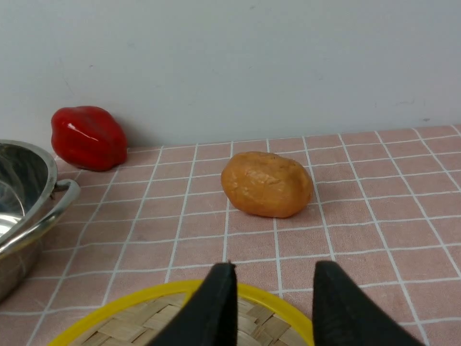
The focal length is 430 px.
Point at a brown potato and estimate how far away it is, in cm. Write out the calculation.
Location: (267, 185)
Opposite edges: (221, 175), (312, 193)
Apparent span = √((312 - 221)² + (193 - 175)²) = 93 px
True span ≈ 8.4 cm
Distance = focal length × true span / apparent span = 430 × 8.4 / 93 = 38.8 cm
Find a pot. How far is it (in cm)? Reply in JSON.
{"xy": [1, 213], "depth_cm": 41.6}
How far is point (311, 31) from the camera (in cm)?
48.2
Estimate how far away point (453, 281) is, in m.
0.321
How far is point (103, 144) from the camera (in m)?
0.485
